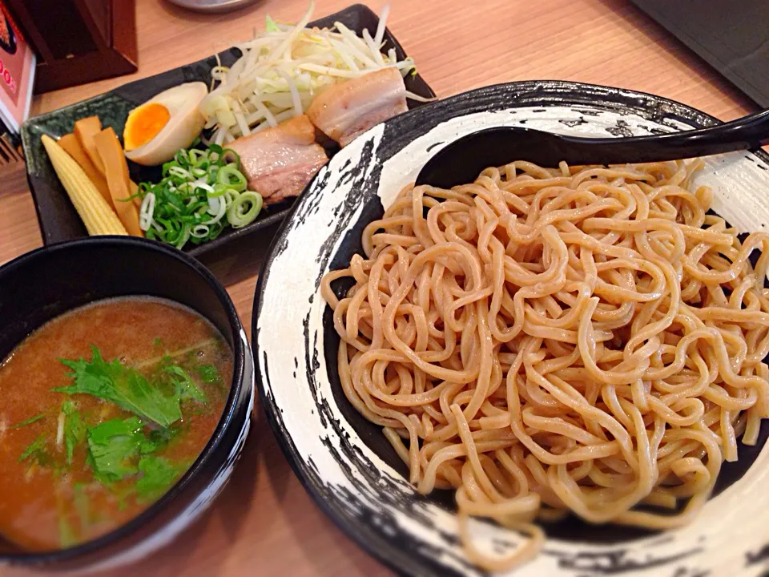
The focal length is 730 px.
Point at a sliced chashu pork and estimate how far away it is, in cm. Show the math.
Position in the image: (359, 104)
Endpoints: (313, 123), (404, 84)
Size in pixels = sqrt((404 - 313)^2 + (123 - 84)^2) = 99 px
Physical size ≈ 5.3 cm
Depth = focal length * physical size / size in pixels = 730 * 5.3 / 99 = 39.1 cm
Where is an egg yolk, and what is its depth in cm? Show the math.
Position in the image: (144, 124)
Endpoints: (123, 145), (163, 106)
Size in pixels = sqrt((163 - 123)^2 + (145 - 106)^2) = 56 px
Physical size ≈ 3.0 cm
Depth = focal length * physical size / size in pixels = 730 * 3.0 / 56 = 39.1 cm
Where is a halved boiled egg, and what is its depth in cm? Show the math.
Position in the image: (164, 124)
Endpoints: (128, 158), (206, 86)
Size in pixels = sqrt((206 - 128)^2 + (158 - 86)^2) = 106 px
Physical size ≈ 5.8 cm
Depth = focal length * physical size / size in pixels = 730 * 5.8 / 106 = 39.9 cm
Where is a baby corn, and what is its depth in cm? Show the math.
Position in the image: (82, 192)
Endpoints: (42, 135), (112, 234)
Size in pixels = sqrt((112 - 42)^2 + (234 - 135)^2) = 121 px
Physical size ≈ 6.0 cm
Depth = focal length * physical size / size in pixels = 730 * 6.0 / 121 = 36.2 cm
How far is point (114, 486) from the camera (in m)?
0.257
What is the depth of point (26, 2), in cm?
40.7
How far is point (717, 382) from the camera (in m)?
0.282
